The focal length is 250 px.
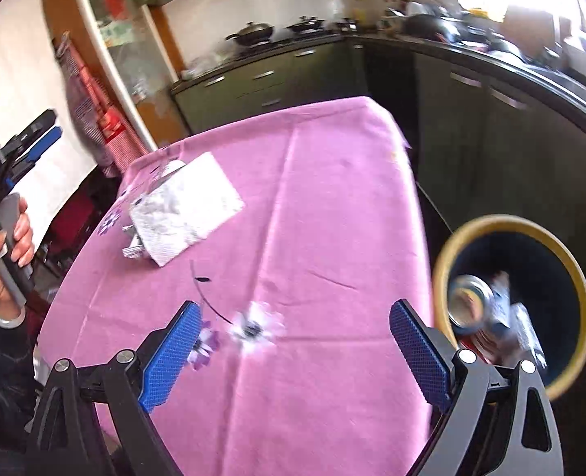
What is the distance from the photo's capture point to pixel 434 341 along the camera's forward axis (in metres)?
0.075

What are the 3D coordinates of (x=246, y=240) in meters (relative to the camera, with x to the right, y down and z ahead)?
(-0.050, 0.002, 0.265)

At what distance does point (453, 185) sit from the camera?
798 mm

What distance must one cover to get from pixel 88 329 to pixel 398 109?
1.351m

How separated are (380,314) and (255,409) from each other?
115mm

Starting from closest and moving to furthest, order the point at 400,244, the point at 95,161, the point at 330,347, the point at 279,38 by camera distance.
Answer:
the point at 330,347 → the point at 400,244 → the point at 95,161 → the point at 279,38

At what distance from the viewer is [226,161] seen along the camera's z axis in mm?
411

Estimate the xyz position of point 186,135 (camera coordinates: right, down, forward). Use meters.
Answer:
(-0.779, -0.750, 1.623)

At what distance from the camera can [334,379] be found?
5.94 inches

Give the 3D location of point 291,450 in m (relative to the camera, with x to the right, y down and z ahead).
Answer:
(-0.001, 0.140, 0.122)

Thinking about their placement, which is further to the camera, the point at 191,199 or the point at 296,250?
the point at 191,199

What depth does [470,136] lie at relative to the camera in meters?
0.579

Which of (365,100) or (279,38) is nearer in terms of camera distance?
(365,100)

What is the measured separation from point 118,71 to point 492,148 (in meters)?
1.662

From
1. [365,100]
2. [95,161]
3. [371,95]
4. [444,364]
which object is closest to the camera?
[444,364]

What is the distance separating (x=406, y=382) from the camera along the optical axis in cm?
13.4

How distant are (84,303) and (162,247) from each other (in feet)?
0.600

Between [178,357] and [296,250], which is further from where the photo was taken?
[296,250]

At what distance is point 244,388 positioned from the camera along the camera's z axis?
161 mm

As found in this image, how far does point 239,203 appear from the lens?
29.3cm

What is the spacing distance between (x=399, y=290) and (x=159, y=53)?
2083 mm

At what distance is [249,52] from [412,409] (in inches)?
81.56

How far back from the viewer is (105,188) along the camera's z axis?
1.478m
